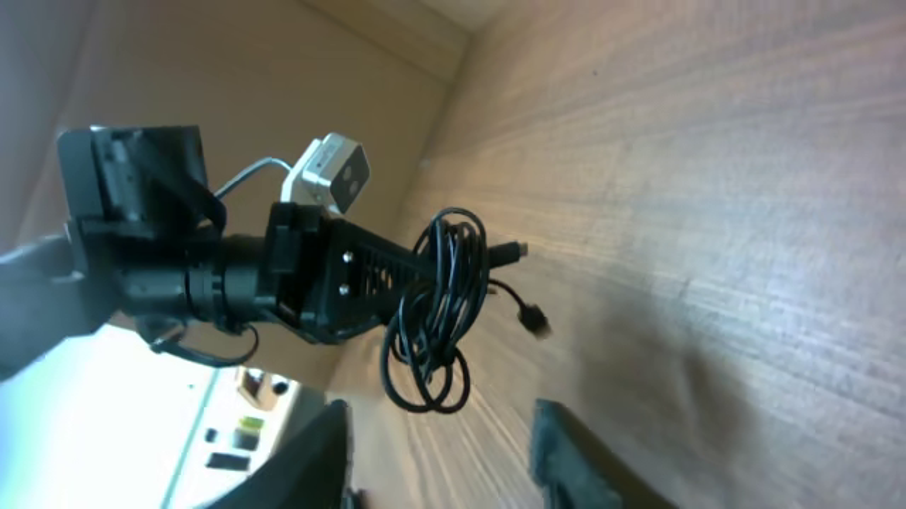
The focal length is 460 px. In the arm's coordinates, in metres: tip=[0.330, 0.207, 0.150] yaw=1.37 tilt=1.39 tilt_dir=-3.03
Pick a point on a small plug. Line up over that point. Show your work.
Small plug: pixel (532, 318)
Going straight down, the gripper lands: below the picture
Gap right in the picture ~ -0.142 m
Gap up in the picture ~ 0.180 m
Picture right, in the arm's axes = (cos(yaw), sin(yaw)) = (cos(1.37), sin(1.37)) = (0.199, 0.980)
Picture up, in the arm's axes = (-sin(yaw), cos(yaw)) = (-0.980, 0.199)
Move = gap right * picture right + gap up * picture up = -0.142 * (0.199, 0.980) + 0.180 * (-0.980, 0.199) = (-0.205, -0.103) m
Target = tip + move = (0.330, 0.207) + (-0.205, -0.103) = (0.125, 0.104) m
Distance to move = sqrt((-0.205)**2 + (-0.103)**2) = 0.229 m
Lined up before the move (within 0.02 m)? 0.229 >= 0.02, so no
